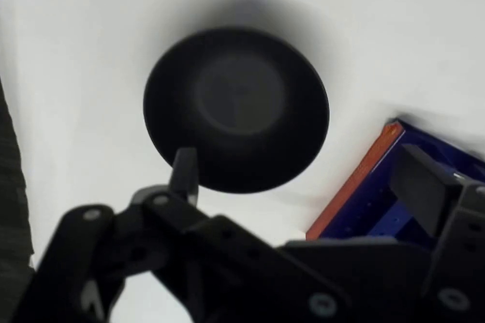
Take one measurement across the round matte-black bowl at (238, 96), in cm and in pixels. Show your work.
True size ≈ 17.8 cm
Opposite edges: (159, 59), (314, 159)
Size in pixels = √((314 − 159)² + (159 − 59)²) = 184 px
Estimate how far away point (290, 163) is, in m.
0.376
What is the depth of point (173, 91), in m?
0.364
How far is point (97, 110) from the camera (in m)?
0.420
